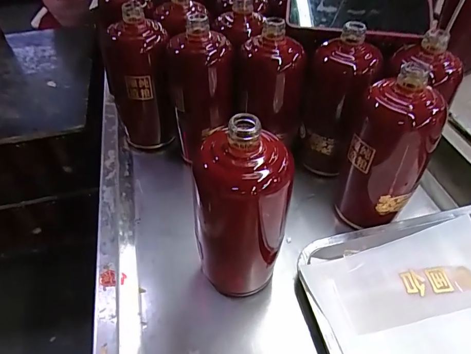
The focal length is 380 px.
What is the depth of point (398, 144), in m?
0.37
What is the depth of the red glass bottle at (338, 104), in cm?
47.8
